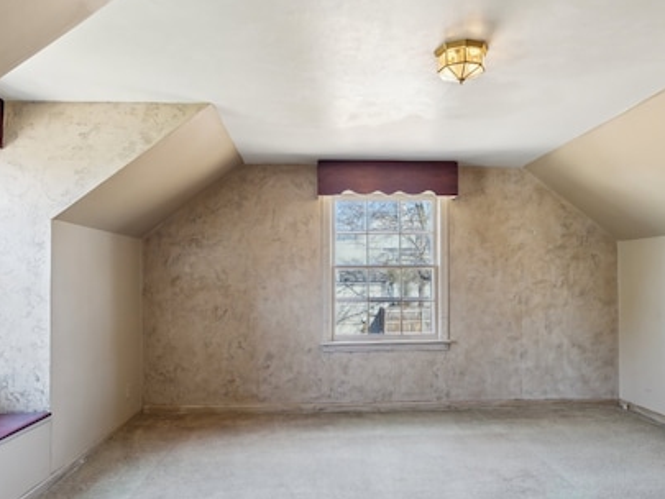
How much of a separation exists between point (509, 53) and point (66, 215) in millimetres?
2780

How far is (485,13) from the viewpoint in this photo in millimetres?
2298

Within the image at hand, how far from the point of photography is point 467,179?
532 cm

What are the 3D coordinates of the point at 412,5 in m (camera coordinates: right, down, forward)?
(0.33, -0.99, 2.23)

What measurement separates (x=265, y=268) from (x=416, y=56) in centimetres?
290

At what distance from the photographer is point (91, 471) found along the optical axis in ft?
11.4

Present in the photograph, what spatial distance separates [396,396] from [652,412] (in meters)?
2.33

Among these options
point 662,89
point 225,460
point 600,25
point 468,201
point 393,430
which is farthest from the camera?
point 468,201

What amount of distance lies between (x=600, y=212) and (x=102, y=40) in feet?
14.6

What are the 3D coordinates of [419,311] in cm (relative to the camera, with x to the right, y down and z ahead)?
(87, 62, 532)

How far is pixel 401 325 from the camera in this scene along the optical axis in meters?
5.31

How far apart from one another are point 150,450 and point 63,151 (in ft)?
7.20

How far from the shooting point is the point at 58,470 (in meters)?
3.35

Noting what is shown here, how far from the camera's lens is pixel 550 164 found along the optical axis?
16.1 feet

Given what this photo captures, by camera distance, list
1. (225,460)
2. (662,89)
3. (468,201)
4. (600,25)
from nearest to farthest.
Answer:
(600,25), (662,89), (225,460), (468,201)

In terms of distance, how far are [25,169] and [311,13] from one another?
2.12 metres

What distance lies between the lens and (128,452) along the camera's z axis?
153 inches

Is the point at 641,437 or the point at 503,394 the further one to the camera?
the point at 503,394

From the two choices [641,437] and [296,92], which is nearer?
[296,92]

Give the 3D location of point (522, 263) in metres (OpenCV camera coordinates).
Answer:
(1.90, 0.14, 5.31)

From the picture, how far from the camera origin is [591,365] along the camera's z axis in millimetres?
5283

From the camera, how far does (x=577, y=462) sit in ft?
12.0

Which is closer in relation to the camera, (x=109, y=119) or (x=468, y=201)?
(x=109, y=119)
